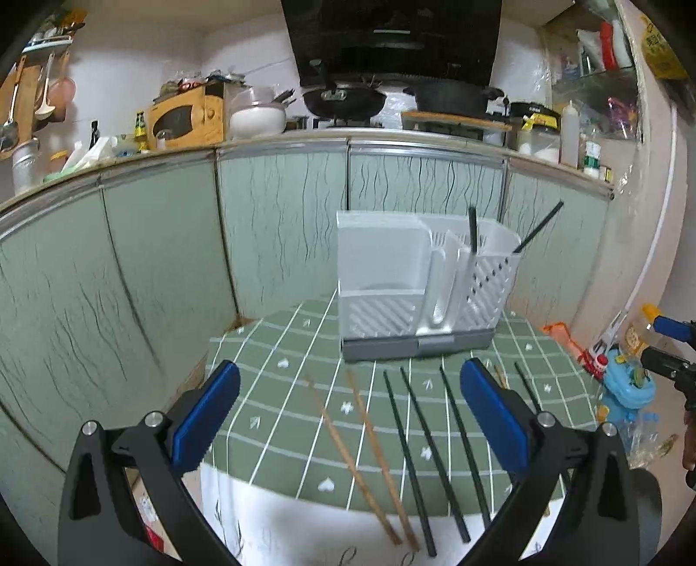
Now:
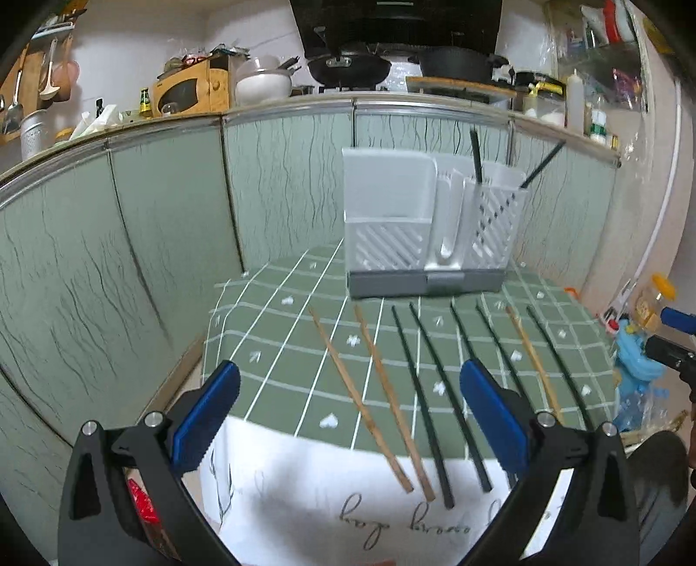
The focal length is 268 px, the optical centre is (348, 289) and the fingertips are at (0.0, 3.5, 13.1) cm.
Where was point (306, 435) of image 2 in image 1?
[307, 497]
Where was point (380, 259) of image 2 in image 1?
[373, 327]
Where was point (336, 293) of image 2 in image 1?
[329, 356]
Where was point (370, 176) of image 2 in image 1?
[365, 247]
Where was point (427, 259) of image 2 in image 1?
[418, 324]
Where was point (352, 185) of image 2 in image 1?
[346, 256]
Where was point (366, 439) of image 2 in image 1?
[359, 501]
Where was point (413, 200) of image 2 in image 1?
[407, 268]
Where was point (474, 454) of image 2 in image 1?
[456, 511]
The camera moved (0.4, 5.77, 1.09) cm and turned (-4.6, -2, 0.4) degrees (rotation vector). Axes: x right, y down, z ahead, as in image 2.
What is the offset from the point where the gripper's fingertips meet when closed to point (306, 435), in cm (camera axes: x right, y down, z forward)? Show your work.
Match in image 1: (307, 497)
Lens distortion: too large to triangulate
Estimated depth ≈ 20.0 cm
Right of the camera ≈ -3.5 cm
Down from the camera ≈ 12.2 cm
Offset = (right, down, depth) - fingertips = (-3.5, 12.2, 20.0) - (0.0, 3.5, 13.1) = (-3.5, 8.7, 6.9) cm
Between the fingers? no
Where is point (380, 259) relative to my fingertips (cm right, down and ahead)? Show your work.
Match in image 1: (373, 327)
Lens distortion: small
With the camera's turn undone = (373, 327) rotated by (4.6, 2, -0.4) degrees = (382, 305)
Shift in y = 305 - 259 = 46 px
Pixels from centre = 305 - 289 = 16 px
Depth = (focal length × move down - pixels from centre × move ahead) / shift = (268 × 5.77 - 16 × 1.09) / 46 = (1546.36 - 17.44) / 46 = 1528.92 / 46 = 33.2 cm
Right of the camera = (x - centre x) × depth / focal length = (380 - 348) × 33.2 / 268 = 4.0 cm
Down from the camera = (y - centre y) × depth / focal length = (259 - 289) × 33.2 / 268 = -3.7 cm
Offset = (right, down, depth) - fingertips = (4.0, -3.7, 33.2) - (0.0, 3.5, 13.1) = (4.0, -7.2, 20.1) cm
Between the fingers? no
